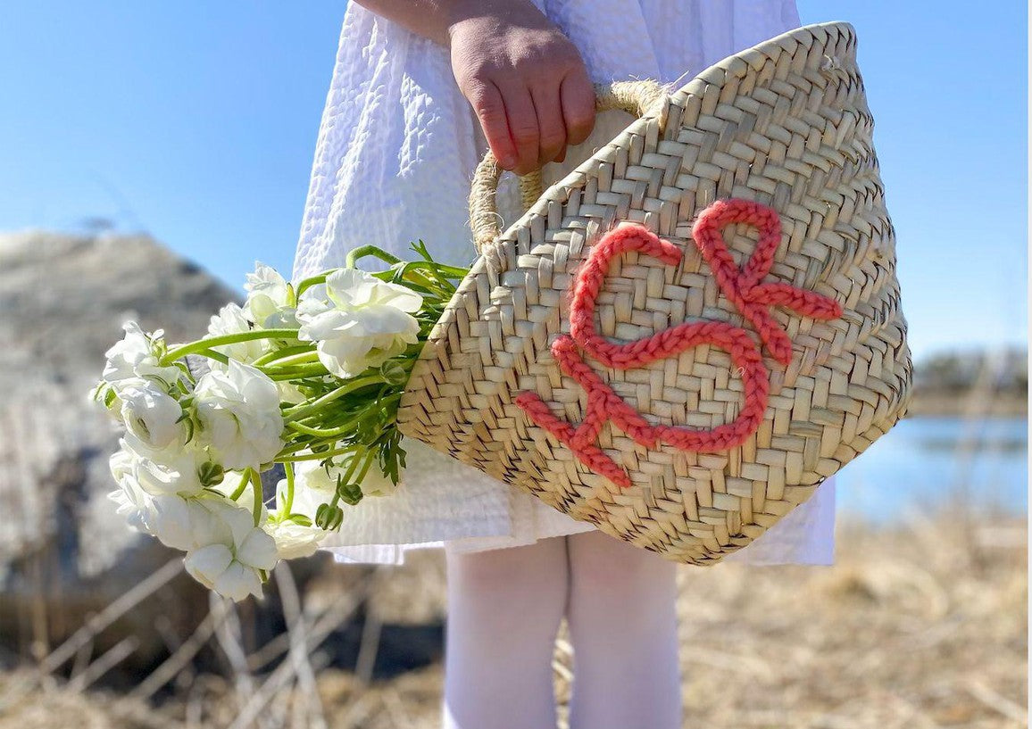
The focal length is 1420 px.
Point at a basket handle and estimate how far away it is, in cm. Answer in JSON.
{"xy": [531, 181], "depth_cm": 84.5}
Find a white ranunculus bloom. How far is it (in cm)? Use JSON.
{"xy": [359, 320], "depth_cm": 73.5}
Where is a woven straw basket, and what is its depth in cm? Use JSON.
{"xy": [685, 311], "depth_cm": 73.5}
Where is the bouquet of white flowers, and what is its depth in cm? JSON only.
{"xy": [271, 415], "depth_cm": 72.5}
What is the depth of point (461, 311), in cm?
75.8
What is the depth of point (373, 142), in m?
0.908
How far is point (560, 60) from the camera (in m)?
0.808
